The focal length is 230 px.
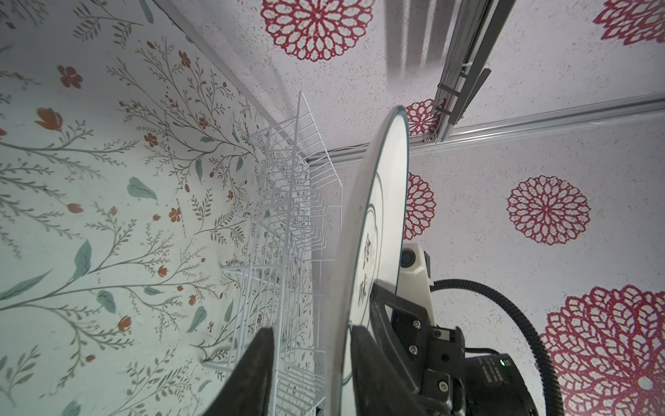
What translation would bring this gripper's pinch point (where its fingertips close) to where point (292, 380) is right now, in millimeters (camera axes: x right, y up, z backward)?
(-46, -316, -431)

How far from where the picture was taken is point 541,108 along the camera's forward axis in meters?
0.60

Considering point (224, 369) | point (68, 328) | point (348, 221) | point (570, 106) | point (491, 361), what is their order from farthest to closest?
point (570, 106) > point (224, 369) > point (491, 361) > point (68, 328) > point (348, 221)

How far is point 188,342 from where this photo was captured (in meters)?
0.28

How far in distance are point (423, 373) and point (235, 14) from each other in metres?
0.48

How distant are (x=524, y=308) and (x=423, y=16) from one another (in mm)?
679

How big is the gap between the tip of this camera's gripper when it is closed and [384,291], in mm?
113

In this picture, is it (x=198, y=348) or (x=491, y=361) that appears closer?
(x=491, y=361)

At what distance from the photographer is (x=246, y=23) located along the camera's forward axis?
0.37 meters

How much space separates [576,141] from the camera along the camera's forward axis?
61.8 cm

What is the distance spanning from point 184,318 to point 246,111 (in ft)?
1.12

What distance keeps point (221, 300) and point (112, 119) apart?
24.1cm

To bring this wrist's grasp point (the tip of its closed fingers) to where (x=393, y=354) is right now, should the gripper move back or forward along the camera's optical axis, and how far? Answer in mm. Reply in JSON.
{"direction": "forward", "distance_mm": 85}

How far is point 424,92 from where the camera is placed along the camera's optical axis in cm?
53.5

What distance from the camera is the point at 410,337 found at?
206 mm

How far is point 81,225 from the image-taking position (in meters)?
0.19

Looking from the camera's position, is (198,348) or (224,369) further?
(224,369)

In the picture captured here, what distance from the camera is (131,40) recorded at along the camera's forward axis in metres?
0.24

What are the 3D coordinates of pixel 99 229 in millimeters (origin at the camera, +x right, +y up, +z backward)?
(-186, -19, -204)

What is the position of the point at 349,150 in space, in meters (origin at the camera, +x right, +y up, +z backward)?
(0.122, 0.176, -0.789)

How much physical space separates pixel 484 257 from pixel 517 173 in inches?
9.40

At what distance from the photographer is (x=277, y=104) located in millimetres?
561

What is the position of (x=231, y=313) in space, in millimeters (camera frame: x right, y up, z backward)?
(-124, -152, -354)

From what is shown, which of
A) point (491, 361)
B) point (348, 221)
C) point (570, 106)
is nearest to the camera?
point (348, 221)

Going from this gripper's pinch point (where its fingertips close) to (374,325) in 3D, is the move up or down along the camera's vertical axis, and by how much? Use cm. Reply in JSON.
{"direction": "down", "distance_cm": 3.6}

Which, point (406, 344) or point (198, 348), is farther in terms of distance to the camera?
point (198, 348)

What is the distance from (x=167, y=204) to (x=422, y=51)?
0.48 meters
